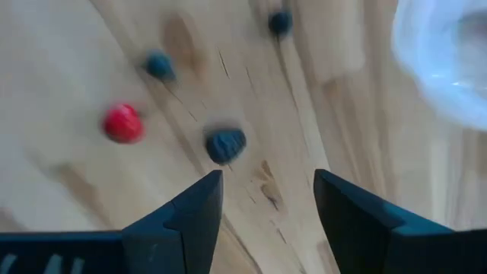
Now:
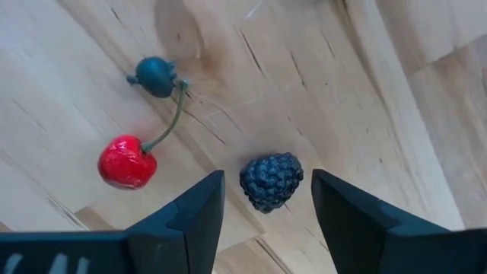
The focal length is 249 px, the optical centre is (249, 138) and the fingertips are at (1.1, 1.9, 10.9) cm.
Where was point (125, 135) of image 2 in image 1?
[125, 105]
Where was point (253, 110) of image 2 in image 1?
[219, 100]
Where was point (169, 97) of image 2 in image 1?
[162, 83]
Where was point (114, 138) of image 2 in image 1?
[115, 106]
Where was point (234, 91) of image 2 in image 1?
[208, 86]
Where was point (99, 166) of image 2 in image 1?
[100, 125]
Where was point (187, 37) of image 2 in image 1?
[182, 45]
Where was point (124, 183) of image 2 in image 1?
[123, 139]
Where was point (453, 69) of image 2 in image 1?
[331, 90]
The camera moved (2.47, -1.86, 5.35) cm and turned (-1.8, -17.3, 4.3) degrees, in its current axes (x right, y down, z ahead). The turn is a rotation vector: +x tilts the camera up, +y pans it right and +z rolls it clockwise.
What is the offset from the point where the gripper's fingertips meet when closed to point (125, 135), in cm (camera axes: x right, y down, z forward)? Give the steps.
Match in image 1: (125, 105)
Lens distortion: small
Corrected for the turn = (125, 105) rotated by (1.8, 17.3, -4.3) degrees = (206, 106)
Shift in x = 206 − 125 = 81 px
Pixels from centre = 206 − 249 = -43 px
Depth = (focal length × move right − pixels from centre × move ahead) ÷ shift = (249 × 2.47 − (-43) × 5.35) ÷ 81 = (615.03 − (-230.05)) ÷ 81 = 845.08 ÷ 81 = 10.4 cm
Right of the camera = (x − centre x) × depth ÷ focal length = (125 − 249) × 10.4 ÷ 249 = -5.2 cm
Down from the camera = (y − centre y) × depth ÷ focal length = (135 − 138) × 10.4 ÷ 249 = -0.1 cm
From the fingertips = (right, down, depth) − fingertips = (-5.2, -0.1, 10.4) − (1.1, 1.9, 10.9) = (-6.3, -2.0, -0.5) cm
Between the fingers? no
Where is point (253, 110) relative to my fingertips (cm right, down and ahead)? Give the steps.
Match in image 1: (219, 100)
Lens distortion: small
Corrected for the turn = (219, 100) rotated by (1.8, 17.3, -4.3) degrees = (292, 91)
Shift in x = 292 − 253 = 39 px
Pixels from centre = 292 − 249 = 43 px
Depth = (focal length × move right − pixels from centre × move ahead) ÷ shift = (249 × 2.47 − 43 × 5.35) ÷ 39 = (615.03 − 230.05) ÷ 39 = 384.98 ÷ 39 = 9.9 cm
Right of the camera = (x − centre x) × depth ÷ focal length = (253 − 249) × 9.9 ÷ 249 = 0.2 cm
Down from the camera = (y − centre y) × depth ÷ focal length = (110 − 138) × 9.9 ÷ 249 = -1.1 cm
From the fingertips = (right, down, depth) − fingertips = (0.2, -1.1, 9.9) − (1.1, 1.9, 10.9) = (-0.9, -3.0, -1.0) cm
Between the fingers? no
